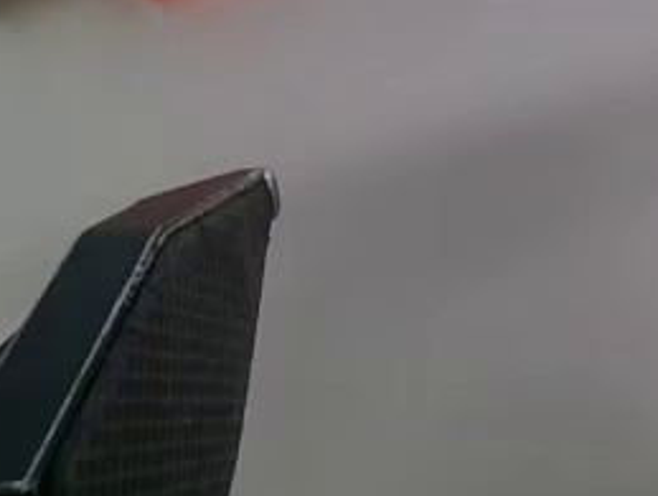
Is the surface at column 64, row 408 more in the foreground than the surface at column 265, row 245? (Y/N)
Y.

Is the surface at column 496, row 138 more in the foreground than the surface at column 135, row 372? (Y/N)
N.

Is the surface at column 52, row 390 more in the foreground than the surface at column 224, row 469? (Y/N)
Y.

Give me the range from the camera to the surface at column 214, row 235. Round it.
About 0.09 meters.

how far the surface at column 214, row 235 from the surface at column 52, row 390
Round it.
About 0.02 meters.

